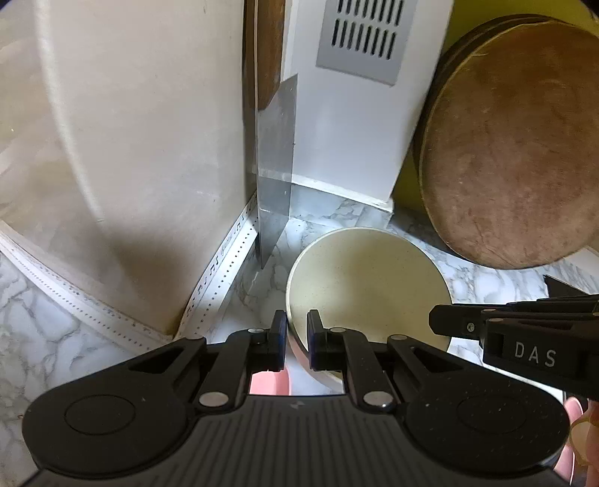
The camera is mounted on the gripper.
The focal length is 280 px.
(1) Depth of the surface at 283,254 minus depth of the surface at 175,181 in millimetres?
Solution: 201
(2) Tell which is farther away: the surface at 356,57 or the surface at 473,452.
Solution: surface at 356,57
(3) Compute the depth of the surface at 326,62 in camera coordinates. In millimetres, please.
Solution: 234
(4) Say the depth of the surface at 344,209. In millimetres, please.
Solution: 354
(5) Quick check: how far is the surface at 356,57 from the surface at 473,452 in millimetres?
Solution: 295
